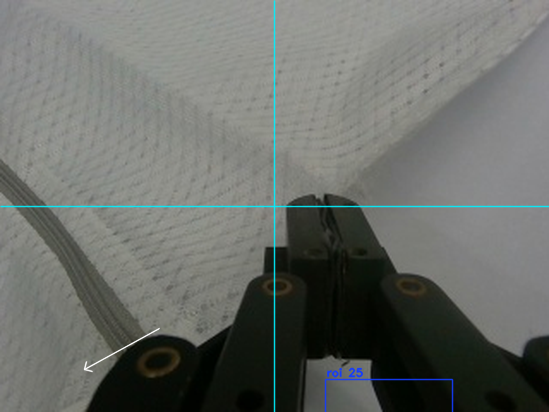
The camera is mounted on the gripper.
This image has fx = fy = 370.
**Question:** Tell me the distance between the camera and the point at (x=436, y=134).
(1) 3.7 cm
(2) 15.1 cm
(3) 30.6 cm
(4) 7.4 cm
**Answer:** 2

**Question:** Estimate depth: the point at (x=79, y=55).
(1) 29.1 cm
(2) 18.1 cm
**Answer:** 2

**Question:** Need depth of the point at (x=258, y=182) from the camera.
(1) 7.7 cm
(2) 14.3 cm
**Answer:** 2

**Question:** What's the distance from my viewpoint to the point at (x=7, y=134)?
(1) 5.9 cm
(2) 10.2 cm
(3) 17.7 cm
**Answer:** 3

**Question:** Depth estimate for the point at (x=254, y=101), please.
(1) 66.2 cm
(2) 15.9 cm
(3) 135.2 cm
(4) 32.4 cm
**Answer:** 2

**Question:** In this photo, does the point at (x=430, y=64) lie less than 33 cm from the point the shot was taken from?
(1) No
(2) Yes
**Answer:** 2

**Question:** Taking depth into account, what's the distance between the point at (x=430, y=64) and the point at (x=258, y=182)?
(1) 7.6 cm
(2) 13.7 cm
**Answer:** 1

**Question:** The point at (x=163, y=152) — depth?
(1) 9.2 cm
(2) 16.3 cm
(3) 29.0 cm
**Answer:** 2

